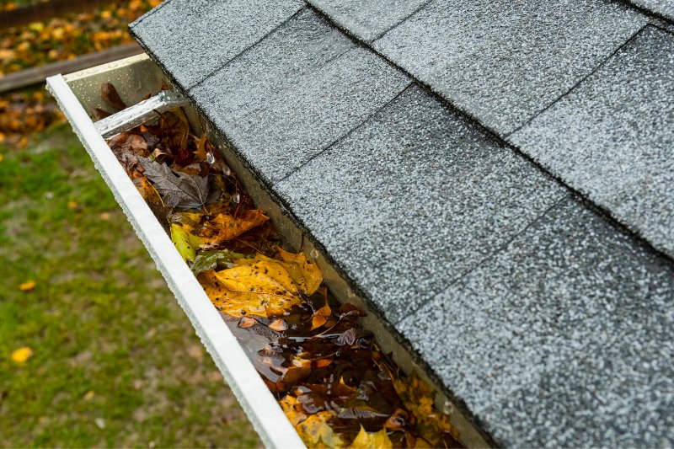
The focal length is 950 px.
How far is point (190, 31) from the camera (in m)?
1.047
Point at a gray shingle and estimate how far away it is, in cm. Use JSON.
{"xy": [414, 200], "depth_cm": 80.6}
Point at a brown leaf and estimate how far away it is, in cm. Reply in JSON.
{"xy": [229, 227], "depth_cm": 99.4}
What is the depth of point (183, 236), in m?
0.972
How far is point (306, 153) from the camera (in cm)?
86.7
